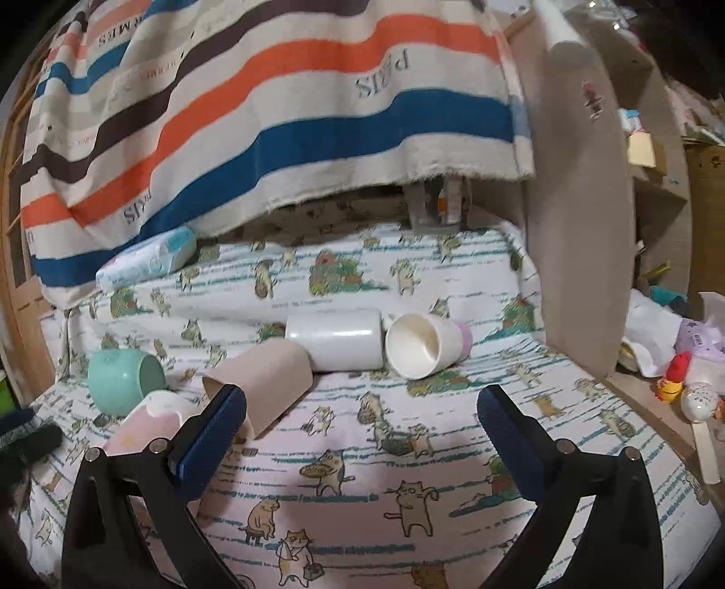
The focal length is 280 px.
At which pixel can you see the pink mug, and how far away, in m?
[150,424], 0.129 m

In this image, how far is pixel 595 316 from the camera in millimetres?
251

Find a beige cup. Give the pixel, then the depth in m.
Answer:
(263, 382), 0.243 m

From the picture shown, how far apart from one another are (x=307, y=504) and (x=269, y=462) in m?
0.06

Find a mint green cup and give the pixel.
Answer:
(120, 382)

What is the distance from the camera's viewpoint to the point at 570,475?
0.158 ft

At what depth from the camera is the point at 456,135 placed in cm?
27.4

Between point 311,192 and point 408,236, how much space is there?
0.485 ft

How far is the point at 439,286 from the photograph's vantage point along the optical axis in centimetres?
39.7

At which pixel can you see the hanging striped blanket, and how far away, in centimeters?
[272,113], 28.5 centimeters

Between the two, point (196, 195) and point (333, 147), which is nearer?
point (333, 147)

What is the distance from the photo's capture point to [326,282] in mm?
383

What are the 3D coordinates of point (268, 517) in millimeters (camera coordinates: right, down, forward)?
(-68, 153, 150)

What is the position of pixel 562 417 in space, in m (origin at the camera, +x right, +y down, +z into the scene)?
(0.195, 0.109, 0.205)

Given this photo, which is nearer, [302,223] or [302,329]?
[302,329]

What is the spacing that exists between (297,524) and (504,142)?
1.519 feet

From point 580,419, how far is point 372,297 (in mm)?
308

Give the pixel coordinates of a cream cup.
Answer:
[419, 345]

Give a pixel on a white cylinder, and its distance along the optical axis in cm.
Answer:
(335, 338), 31.5 cm

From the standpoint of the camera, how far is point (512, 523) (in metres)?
0.12

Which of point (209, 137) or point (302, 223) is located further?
point (302, 223)

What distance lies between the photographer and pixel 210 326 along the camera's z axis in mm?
394

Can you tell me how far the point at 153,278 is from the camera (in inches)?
14.36
